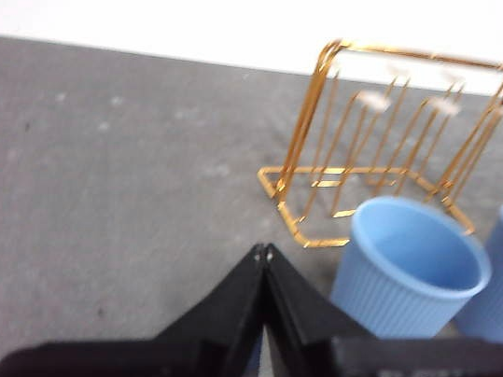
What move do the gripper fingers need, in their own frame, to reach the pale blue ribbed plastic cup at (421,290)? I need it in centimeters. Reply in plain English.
Roughly 8.5 cm right, 6.9 cm down and 7.9 cm forward.
